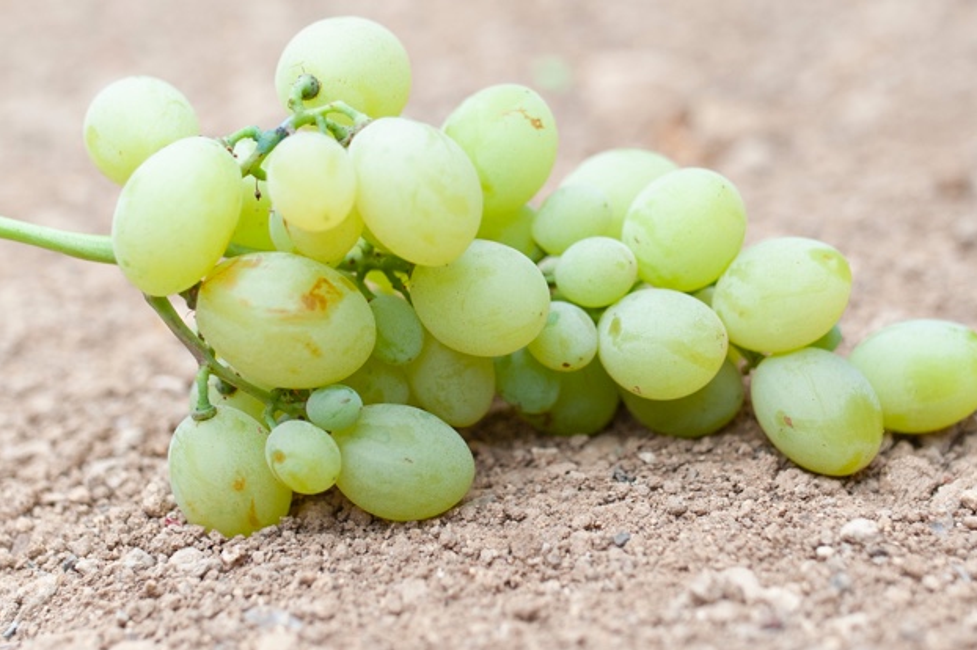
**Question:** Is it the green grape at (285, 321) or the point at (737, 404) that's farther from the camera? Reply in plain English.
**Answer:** The point at (737, 404), by depth.

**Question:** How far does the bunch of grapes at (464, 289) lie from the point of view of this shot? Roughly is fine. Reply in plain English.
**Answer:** Depth: 22 cm.

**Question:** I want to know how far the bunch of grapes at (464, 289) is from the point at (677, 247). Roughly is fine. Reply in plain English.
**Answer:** The distance is about 3 cm.

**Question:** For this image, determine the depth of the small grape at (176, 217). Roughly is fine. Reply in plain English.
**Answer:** The camera is 21 cm from the small grape at (176, 217).

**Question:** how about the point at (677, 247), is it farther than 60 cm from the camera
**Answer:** no

